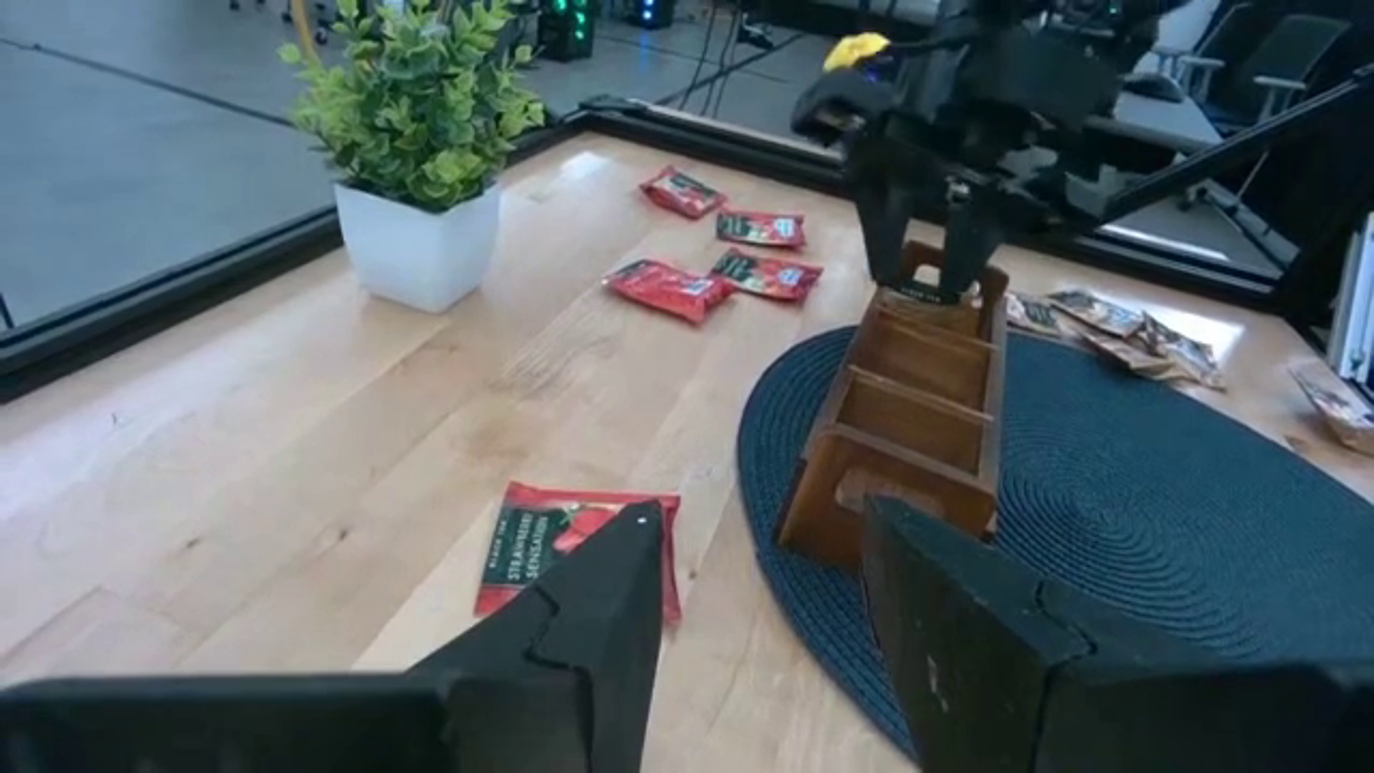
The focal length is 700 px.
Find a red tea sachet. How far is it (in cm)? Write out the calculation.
Position in the image: (776, 278)
Edges: (716, 266), (813, 285)
Apparent size = sqrt((813 - 716)^2 + (285 - 266)^2) = 99 px
True size ≈ 7.4 cm
Depth = focal length * true size / apparent size = 700 * 7.4 / 99 = 52.3 cm
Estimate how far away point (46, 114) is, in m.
2.51
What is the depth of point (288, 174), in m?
2.44
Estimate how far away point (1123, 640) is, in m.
0.06
